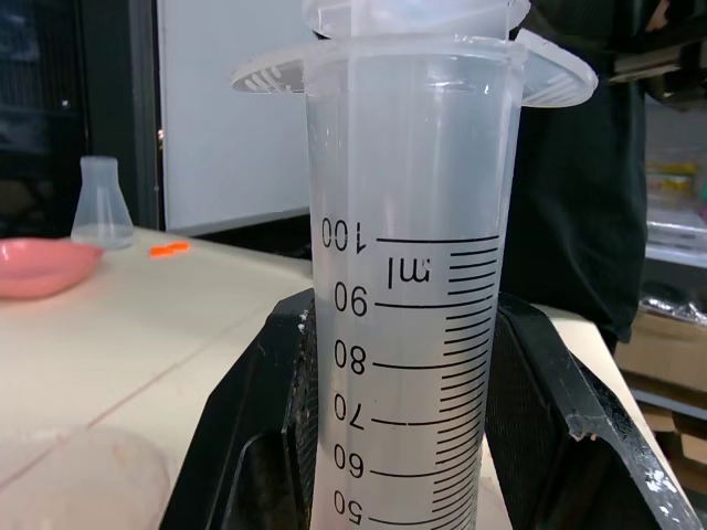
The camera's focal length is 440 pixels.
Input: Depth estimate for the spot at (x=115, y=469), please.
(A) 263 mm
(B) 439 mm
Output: A
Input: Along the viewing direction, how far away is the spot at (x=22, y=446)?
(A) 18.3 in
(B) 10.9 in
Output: B
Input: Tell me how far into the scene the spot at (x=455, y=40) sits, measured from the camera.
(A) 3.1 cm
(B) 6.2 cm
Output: B
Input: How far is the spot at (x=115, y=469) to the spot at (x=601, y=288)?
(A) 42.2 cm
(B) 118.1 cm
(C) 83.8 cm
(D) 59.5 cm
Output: D
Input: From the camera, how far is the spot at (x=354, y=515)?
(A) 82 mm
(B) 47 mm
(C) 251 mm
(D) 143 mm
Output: A
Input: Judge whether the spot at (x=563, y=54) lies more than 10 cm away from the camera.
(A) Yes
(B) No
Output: B
